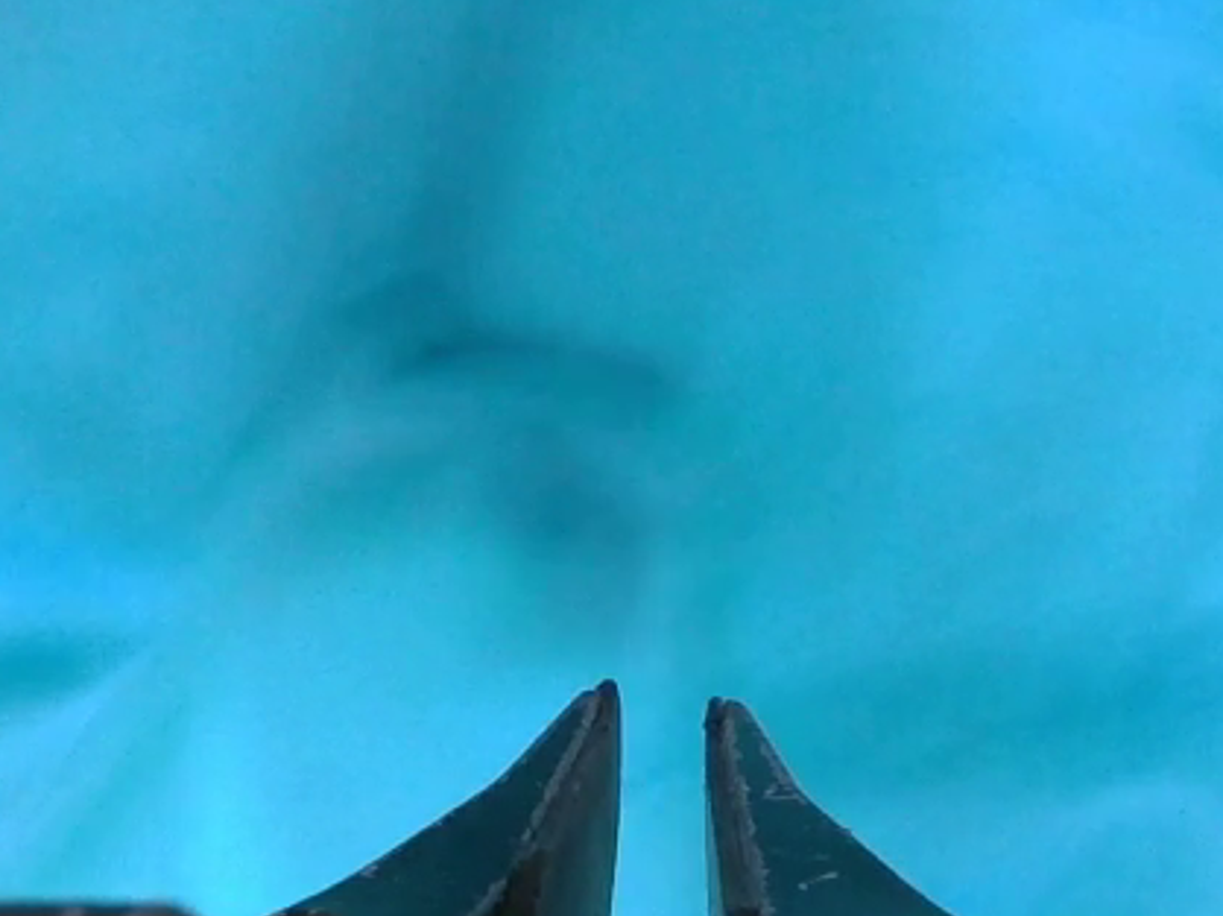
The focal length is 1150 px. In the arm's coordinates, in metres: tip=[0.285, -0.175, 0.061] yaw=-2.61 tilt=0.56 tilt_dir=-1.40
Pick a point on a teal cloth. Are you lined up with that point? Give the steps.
Teal cloth: pixel (1034, 338)
Going straight down, the gripper lands at: (611, 587)
Gap right in the image ≈ 0.074 m
Gap up in the image ≈ 0.040 m
Image right, in the arm's axes = (cos(yaw), sin(yaw)) = (cos(-2.61), sin(-2.61)) = (-0.862, -0.507)
Image up, in the arm's axes = (-sin(yaw), cos(yaw)) = (0.507, -0.862)
Move = gap right × image right + gap up × image up = 0.074 × (-0.862, -0.507) + 0.040 × (0.507, -0.862) = (-0.044, -0.072) m
New position = tip + move = (0.285, -0.175) + (-0.044, -0.072) = (0.241, -0.247) m
Length of the move = √((-0.044)² + (-0.072)²) = 0.084 m
Lined up (within 0.02 m)? 0.084 ≥ 0.02, so no
